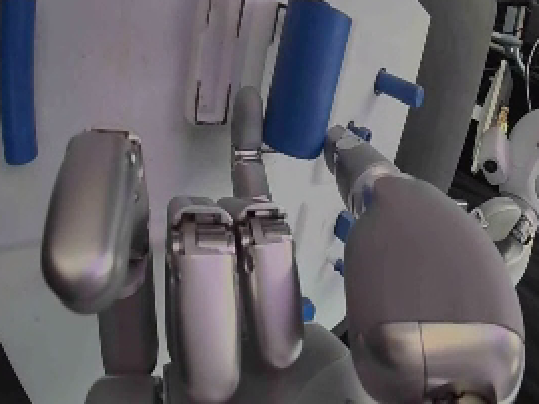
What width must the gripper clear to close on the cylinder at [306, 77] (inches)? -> Something like 1.1 inches.
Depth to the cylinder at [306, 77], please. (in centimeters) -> About 11.6 centimeters.
